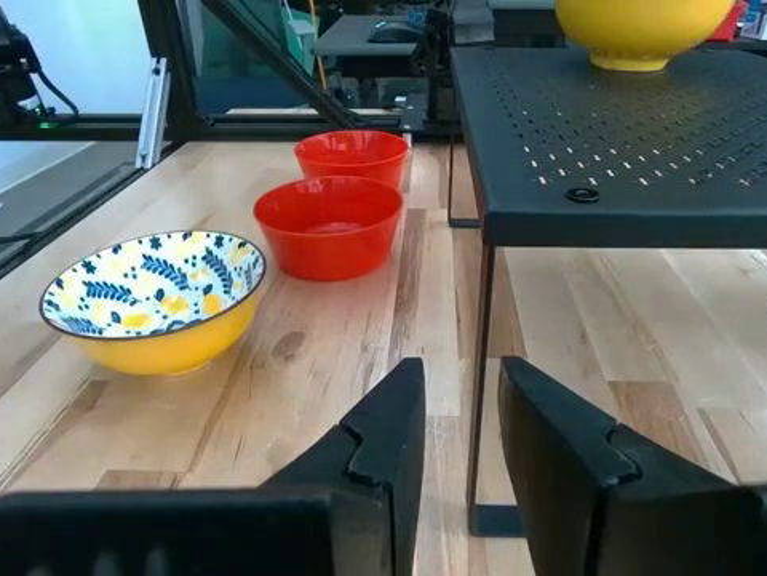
L/R offset from the gripper to the cream-yellow patterned mini bowl at 154,303 - 185 mm left.
pre-approach fingertip alignment for the yellow bowl at 636,32 - 123 mm right, 92 mm up.
gripper lateral delta to the red bowl at 328,216 - 89 mm left.
